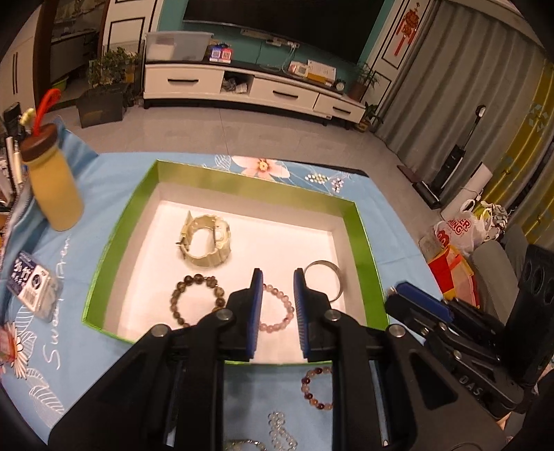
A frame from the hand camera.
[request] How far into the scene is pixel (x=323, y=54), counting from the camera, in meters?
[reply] 1.56
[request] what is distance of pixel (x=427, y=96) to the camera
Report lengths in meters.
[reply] 1.60
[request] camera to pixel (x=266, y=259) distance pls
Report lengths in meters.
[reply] 0.27
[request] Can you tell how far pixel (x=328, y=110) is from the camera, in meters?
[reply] 1.78
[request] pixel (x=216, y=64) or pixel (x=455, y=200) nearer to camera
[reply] pixel (x=216, y=64)
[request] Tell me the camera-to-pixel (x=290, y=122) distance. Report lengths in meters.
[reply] 1.74
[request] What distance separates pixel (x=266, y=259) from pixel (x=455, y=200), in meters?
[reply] 2.00
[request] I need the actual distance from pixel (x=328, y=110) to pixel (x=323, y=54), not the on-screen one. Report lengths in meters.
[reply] 0.60
